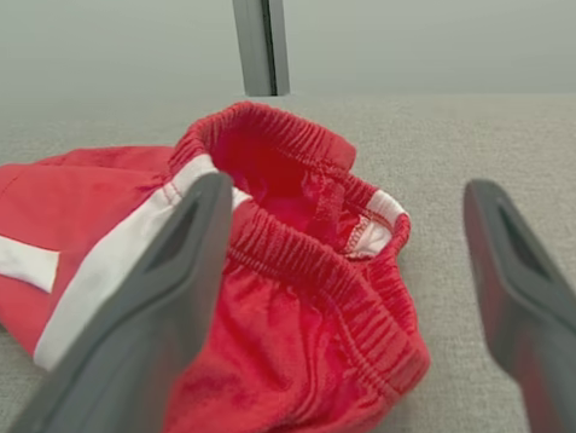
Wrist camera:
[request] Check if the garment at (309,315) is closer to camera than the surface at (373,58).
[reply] yes
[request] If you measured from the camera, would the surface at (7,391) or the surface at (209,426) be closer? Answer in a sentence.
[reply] The surface at (209,426) sits closer.
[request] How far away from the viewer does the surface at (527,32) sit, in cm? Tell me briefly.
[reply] Maybe 70.4 centimeters.
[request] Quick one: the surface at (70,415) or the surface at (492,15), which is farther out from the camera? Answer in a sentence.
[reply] It's the surface at (492,15).
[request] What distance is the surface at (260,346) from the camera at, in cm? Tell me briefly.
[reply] Depth: 18.1 centimeters.
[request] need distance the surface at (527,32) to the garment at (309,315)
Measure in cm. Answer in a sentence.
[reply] It comes to 65.0 centimeters.
